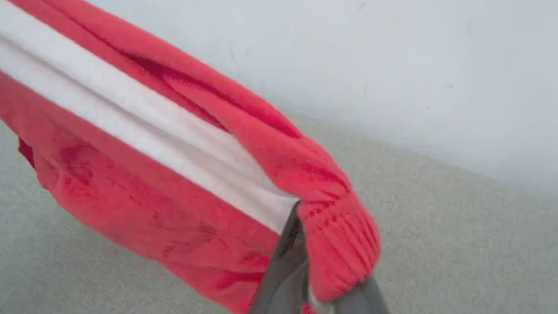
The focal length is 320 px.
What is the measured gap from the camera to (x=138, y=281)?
306 millimetres

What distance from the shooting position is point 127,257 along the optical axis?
0.323 meters

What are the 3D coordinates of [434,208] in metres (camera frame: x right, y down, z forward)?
(0.185, 0.062, 0.367)

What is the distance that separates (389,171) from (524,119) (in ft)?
0.710

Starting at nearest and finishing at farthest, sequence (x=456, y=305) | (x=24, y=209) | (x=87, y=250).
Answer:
(x=456, y=305), (x=87, y=250), (x=24, y=209)

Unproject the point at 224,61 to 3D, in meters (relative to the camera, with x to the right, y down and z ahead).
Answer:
(-0.101, -0.180, 0.634)

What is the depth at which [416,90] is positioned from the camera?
47.7 centimetres

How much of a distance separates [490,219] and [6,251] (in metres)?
0.515

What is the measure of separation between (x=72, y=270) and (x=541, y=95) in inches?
22.59

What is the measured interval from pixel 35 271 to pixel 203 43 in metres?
0.455

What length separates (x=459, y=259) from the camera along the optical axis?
31.7 centimetres

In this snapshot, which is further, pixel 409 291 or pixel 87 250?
pixel 87 250

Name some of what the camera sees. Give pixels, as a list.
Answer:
- ribbed red band (337,246)

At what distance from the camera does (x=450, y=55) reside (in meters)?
0.417

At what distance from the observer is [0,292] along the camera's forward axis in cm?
31.1

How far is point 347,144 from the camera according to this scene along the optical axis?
45.0cm

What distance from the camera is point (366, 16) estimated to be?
44.1cm

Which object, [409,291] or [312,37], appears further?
[312,37]
